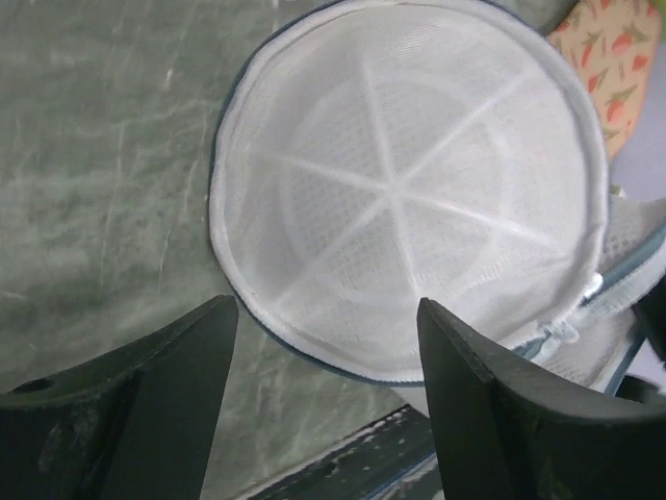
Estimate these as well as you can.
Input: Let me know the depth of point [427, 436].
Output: 382 mm
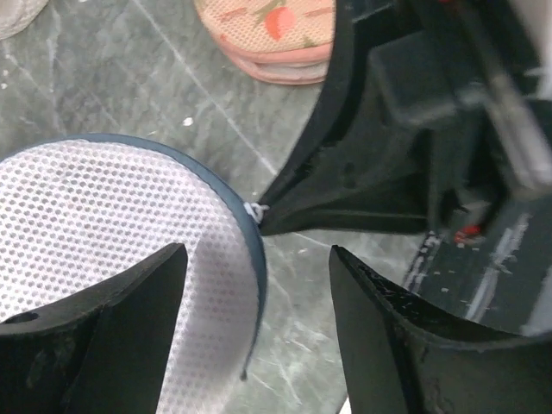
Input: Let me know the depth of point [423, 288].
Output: 318 mm
